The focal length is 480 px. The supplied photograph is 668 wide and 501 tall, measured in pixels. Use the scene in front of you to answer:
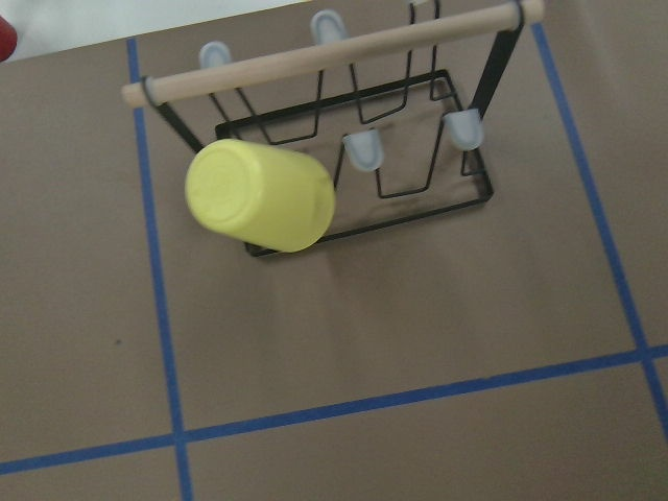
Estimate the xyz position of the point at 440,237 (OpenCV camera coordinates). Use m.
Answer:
(0.097, -0.014, 0.438)

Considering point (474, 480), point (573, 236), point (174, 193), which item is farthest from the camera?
point (174, 193)

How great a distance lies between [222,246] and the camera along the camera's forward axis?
17.69 inches

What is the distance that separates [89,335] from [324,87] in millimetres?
322

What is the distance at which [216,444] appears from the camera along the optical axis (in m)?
0.417

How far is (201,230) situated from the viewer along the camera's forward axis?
45.4 centimetres

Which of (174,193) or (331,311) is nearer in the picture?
(331,311)

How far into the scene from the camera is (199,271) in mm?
447

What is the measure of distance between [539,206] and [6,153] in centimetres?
51.8

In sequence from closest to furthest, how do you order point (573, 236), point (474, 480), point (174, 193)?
point (474, 480) → point (573, 236) → point (174, 193)

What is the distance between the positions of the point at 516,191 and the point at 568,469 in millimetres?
239

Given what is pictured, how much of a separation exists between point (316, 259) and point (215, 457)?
0.630ft

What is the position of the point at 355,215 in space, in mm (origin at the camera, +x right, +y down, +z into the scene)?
(20, -34, 444)

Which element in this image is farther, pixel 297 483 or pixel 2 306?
pixel 2 306

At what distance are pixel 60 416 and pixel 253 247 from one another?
0.748 ft

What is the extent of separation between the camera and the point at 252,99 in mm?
477

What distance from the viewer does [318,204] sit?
1.096 feet

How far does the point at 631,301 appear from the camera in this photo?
0.417 m

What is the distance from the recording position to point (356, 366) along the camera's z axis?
42.2cm

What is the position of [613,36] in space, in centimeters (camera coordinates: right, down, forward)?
(27.0, -20.9, 46.5)

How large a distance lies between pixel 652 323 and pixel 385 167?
0.876 feet

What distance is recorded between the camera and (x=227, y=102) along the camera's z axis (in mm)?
479

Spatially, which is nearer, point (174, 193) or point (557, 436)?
point (557, 436)
